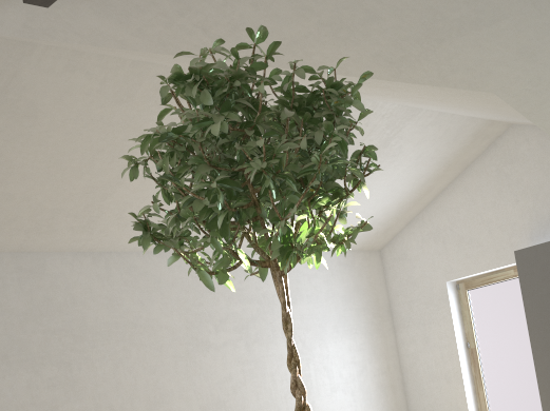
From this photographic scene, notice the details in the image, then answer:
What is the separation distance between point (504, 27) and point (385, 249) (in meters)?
6.54

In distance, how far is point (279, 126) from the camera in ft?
8.72

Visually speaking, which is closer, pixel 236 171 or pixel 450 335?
pixel 236 171

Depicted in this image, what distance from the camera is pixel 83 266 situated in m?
9.39

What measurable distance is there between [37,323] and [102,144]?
1.89 m

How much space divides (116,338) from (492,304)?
172 inches

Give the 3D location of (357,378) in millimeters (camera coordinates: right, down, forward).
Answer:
(967, 2079, 11213)

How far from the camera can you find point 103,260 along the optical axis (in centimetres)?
954

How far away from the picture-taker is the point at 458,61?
237 inches

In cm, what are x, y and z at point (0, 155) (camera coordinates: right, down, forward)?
(-208, -35, 782)

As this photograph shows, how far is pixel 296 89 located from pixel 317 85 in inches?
2.5

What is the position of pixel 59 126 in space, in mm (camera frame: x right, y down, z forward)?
(-1628, -574, 7791)

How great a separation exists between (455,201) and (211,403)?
376 cm

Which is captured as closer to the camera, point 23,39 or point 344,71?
point 344,71

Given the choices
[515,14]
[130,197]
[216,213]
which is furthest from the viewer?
[130,197]

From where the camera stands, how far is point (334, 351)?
1110 centimetres

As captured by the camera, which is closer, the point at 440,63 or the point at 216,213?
the point at 216,213

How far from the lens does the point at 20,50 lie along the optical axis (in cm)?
699

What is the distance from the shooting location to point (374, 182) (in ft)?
34.4

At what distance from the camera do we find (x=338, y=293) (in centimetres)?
1140

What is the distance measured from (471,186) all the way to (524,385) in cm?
243

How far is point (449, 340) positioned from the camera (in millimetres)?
11146

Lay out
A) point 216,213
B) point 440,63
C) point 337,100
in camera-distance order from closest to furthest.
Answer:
point 216,213
point 337,100
point 440,63
